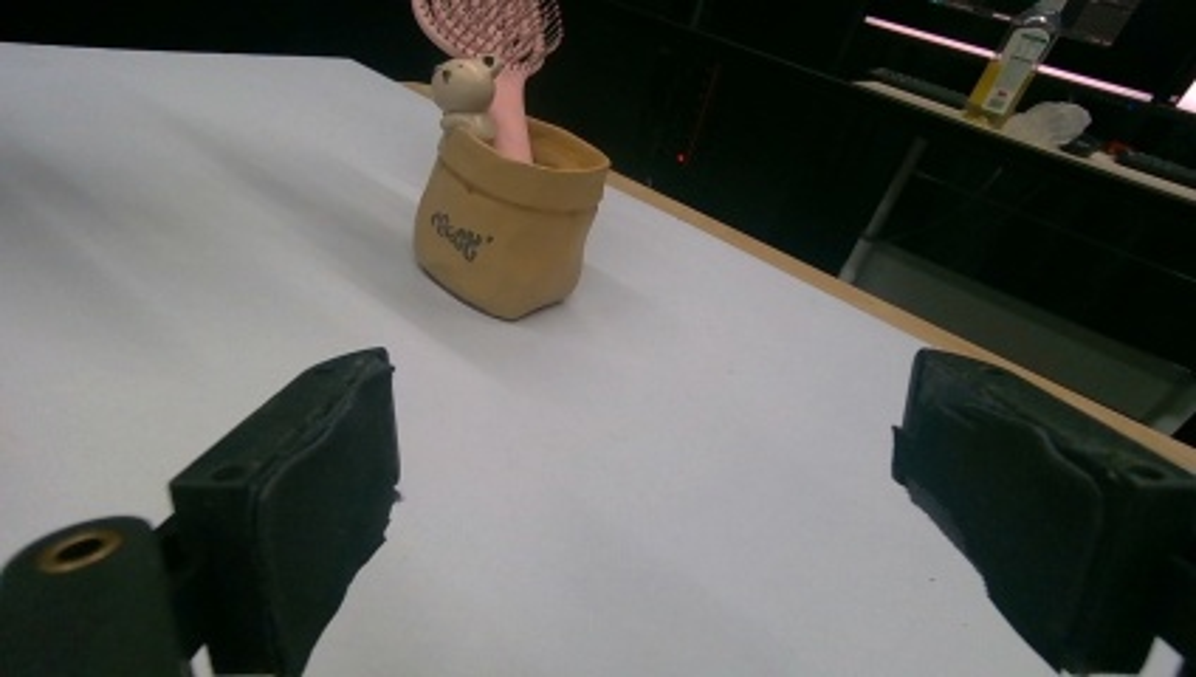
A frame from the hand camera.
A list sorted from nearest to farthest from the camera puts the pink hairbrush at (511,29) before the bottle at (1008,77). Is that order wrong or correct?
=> correct
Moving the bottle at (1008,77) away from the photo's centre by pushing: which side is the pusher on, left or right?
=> left
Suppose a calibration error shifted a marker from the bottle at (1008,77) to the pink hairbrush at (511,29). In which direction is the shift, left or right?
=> left
